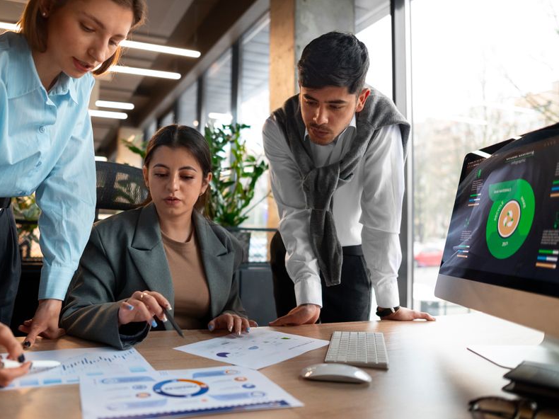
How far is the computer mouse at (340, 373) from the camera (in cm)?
79.7
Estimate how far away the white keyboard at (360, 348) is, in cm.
99.3
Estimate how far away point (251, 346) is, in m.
1.018
